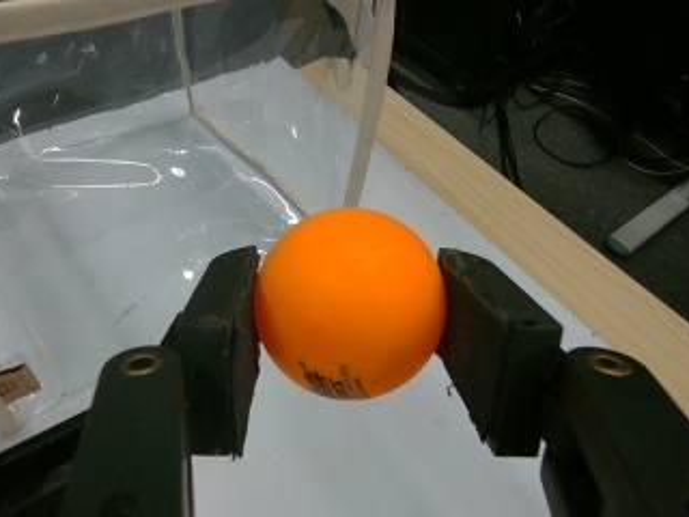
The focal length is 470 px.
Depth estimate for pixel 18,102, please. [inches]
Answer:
Roughly 13.0 inches
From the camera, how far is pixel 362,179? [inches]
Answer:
Roughly 12.0 inches
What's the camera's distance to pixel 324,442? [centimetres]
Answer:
Roughly 27.6 centimetres
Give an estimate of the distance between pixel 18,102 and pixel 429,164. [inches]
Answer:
Roughly 14.0 inches
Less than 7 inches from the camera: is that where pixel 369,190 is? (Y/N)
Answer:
N
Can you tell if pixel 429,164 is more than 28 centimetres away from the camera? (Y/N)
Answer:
Y
